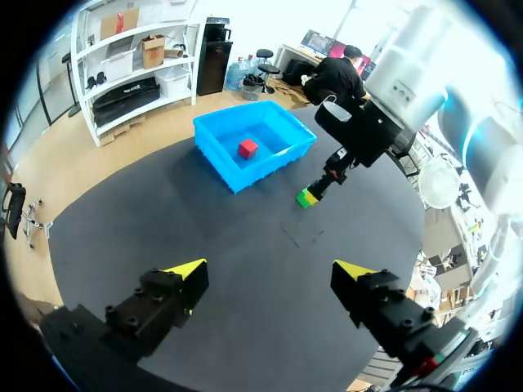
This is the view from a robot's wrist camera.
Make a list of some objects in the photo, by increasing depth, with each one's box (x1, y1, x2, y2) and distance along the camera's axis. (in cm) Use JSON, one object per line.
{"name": "red cube", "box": [239, 139, 258, 159], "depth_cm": 33.9}
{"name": "blue plastic bin", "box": [194, 100, 317, 193], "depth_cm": 43.5}
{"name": "white plastic box", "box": [154, 66, 190, 97], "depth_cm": 111.1}
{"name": "cardboard box", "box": [128, 114, 145, 127], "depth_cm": 113.2}
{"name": "water bottle", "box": [226, 57, 248, 91], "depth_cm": 160.2}
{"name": "trash can", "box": [242, 74, 264, 101], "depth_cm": 162.2}
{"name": "black stool", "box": [257, 49, 280, 94], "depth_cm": 172.2}
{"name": "black bag", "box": [282, 59, 315, 86], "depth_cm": 214.8}

